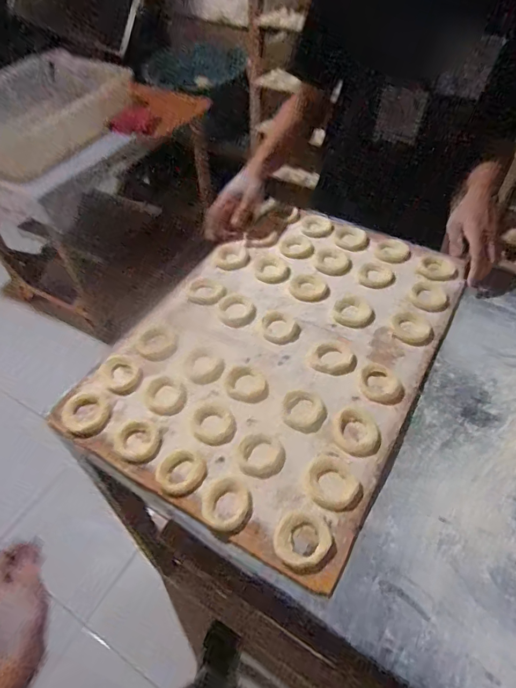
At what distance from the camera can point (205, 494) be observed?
0.50 m

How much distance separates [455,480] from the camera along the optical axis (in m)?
0.52

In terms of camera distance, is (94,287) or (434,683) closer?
(434,683)

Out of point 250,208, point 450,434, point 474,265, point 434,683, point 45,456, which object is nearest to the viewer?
point 434,683

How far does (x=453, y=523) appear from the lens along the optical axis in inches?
19.06

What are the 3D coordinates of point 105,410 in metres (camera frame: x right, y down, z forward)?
(-0.210, 0.092, 0.586)

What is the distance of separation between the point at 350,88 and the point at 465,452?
739 mm

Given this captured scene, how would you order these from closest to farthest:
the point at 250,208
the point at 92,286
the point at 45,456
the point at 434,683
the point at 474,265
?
the point at 434,683 → the point at 474,265 → the point at 250,208 → the point at 45,456 → the point at 92,286

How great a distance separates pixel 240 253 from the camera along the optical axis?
79.7 centimetres

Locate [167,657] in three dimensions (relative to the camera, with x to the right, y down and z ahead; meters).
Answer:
(-0.277, 0.955, 1.295)

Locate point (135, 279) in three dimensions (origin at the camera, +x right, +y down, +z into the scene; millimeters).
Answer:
(-610, -323, 2124)

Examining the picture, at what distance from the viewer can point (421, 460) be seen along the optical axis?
54.1 cm

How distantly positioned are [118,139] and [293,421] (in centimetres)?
140.9

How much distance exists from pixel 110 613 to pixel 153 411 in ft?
3.43

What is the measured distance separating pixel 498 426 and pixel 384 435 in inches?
6.20

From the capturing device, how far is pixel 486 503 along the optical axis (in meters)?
0.50

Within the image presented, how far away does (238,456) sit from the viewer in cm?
53.5

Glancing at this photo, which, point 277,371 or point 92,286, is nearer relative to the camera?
point 277,371

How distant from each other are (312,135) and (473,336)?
21.41 inches

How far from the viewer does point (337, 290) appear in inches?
28.58

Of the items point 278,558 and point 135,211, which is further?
point 135,211

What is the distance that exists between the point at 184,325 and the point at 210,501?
0.29 metres

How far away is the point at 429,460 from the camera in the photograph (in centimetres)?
54.0
